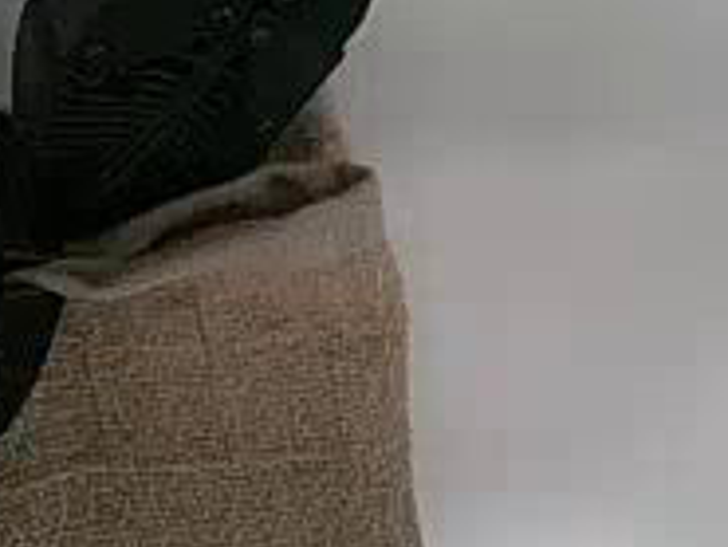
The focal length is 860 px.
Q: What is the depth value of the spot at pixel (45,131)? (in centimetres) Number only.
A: 18.3
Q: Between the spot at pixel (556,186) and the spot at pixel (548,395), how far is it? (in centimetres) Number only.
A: 7.2
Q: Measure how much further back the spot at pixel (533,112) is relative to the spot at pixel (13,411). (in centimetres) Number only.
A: 11.2
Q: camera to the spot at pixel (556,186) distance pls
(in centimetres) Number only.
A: 29.3
